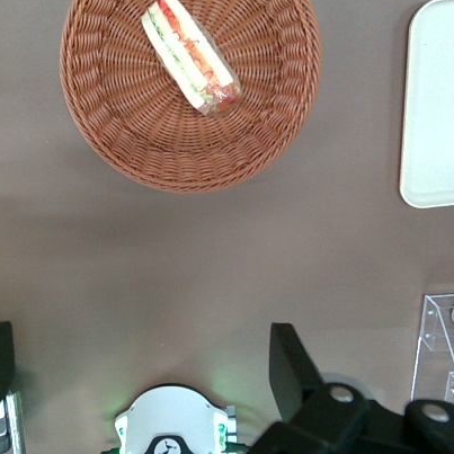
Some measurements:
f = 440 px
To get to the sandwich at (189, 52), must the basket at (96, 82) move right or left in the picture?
Right
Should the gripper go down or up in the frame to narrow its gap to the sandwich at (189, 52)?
Up
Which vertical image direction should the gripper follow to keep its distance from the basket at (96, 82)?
Down
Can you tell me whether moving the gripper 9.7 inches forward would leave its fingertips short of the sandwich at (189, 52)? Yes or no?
Yes
